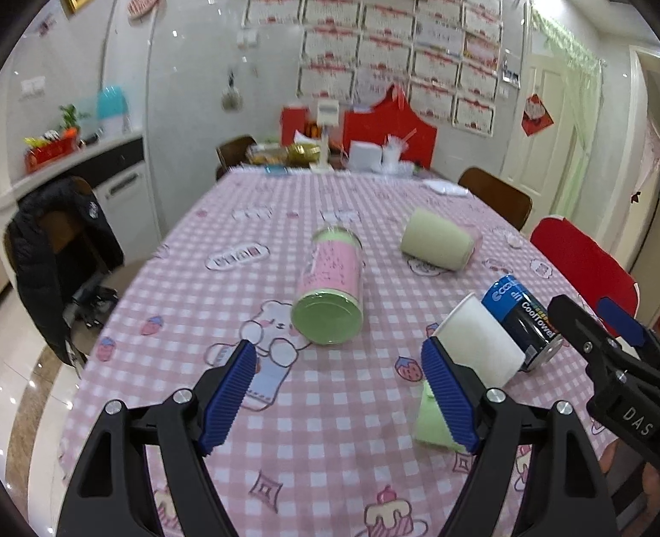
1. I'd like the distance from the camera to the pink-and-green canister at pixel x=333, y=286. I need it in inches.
9.1 in
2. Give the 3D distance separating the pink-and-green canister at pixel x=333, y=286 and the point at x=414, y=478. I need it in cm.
17.9 cm
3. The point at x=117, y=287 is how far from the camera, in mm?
698 mm
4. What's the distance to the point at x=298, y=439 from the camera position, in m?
0.176 m
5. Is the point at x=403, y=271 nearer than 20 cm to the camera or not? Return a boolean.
false
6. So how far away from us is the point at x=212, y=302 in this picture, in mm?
292 mm
